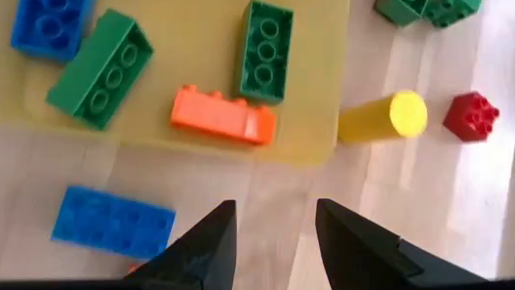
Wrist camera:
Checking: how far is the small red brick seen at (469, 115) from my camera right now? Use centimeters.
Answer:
The camera is 26.5 cm from the small red brick seen at (469, 115).
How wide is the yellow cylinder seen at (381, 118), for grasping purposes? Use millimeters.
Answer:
I'd say 26 mm.
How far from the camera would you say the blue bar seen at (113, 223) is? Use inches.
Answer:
That's 7.2 in.
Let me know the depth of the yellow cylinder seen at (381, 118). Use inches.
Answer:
Somewhere near 8.0 in.
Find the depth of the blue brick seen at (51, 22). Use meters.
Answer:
0.177 m or so.
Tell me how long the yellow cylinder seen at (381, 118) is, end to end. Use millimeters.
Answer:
Estimated 63 mm.
